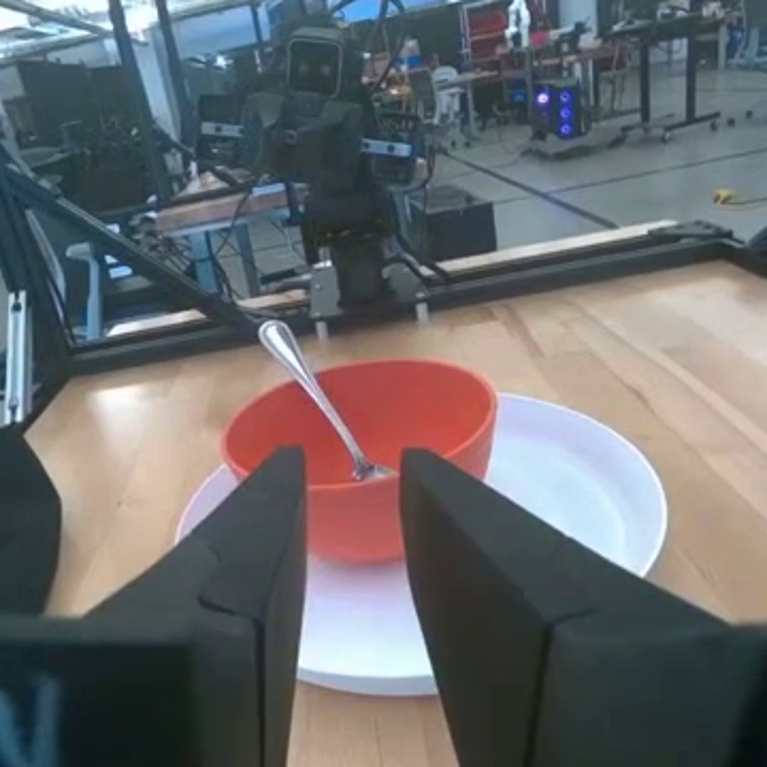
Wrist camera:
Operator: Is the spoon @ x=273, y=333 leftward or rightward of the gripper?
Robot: For the spoon @ x=273, y=333, it's left.
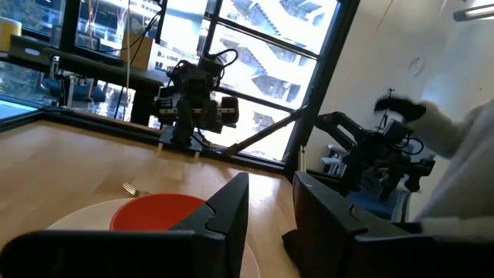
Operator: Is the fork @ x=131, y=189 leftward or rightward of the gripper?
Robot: For the fork @ x=131, y=189, it's left.
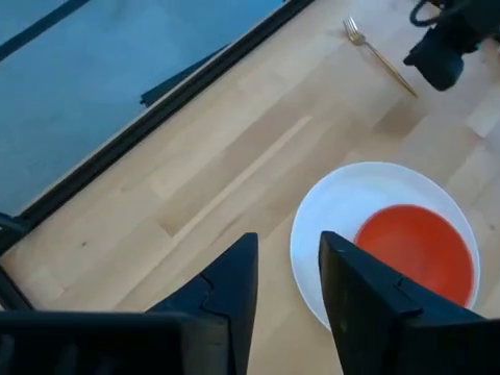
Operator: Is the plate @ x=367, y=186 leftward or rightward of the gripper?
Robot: For the plate @ x=367, y=186, it's right.
